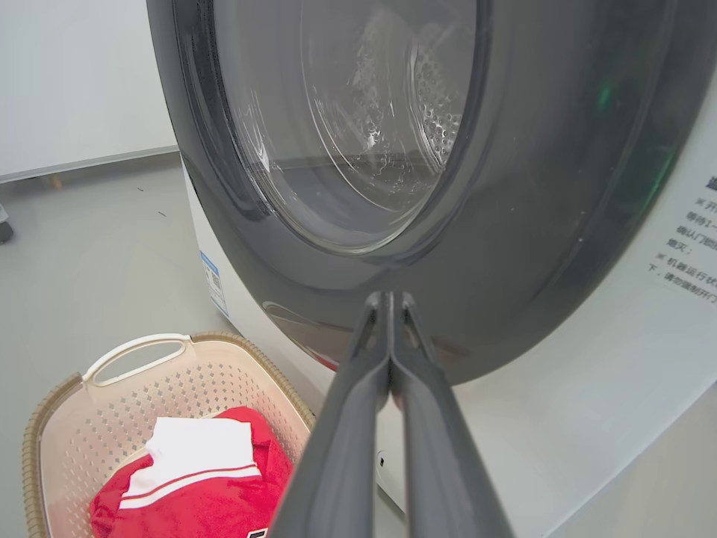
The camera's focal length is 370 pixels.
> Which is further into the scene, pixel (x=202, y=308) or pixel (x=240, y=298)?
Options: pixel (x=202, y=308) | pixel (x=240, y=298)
pixel (x=202, y=308)
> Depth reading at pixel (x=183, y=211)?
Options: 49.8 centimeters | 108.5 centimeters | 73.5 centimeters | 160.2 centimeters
108.5 centimeters
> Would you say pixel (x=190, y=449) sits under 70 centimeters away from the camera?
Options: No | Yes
Yes
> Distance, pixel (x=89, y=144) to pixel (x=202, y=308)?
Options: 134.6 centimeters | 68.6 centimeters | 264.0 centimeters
68.6 centimeters
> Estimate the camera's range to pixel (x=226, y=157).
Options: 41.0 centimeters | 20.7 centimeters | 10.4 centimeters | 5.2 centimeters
41.0 centimeters
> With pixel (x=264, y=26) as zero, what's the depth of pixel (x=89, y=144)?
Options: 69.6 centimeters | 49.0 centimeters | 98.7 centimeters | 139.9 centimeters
69.6 centimeters
